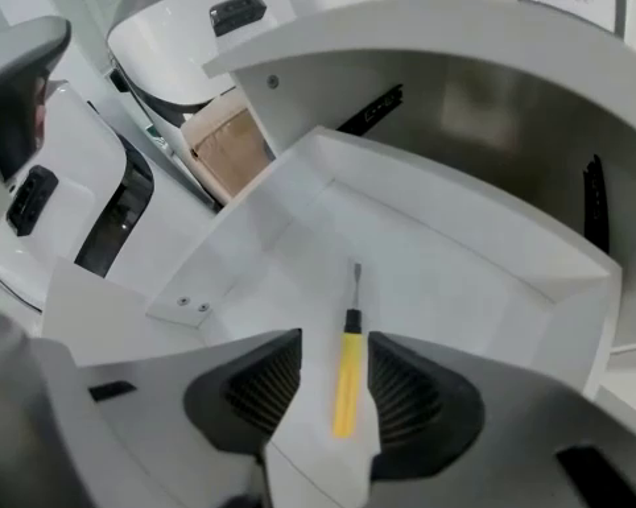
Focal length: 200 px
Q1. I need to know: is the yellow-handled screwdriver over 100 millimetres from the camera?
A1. yes

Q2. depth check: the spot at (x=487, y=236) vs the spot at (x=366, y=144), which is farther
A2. the spot at (x=366, y=144)

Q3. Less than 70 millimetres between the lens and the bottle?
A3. not in view

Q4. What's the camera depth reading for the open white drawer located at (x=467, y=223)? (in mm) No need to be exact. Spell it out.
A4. one hundred fifty-four millimetres

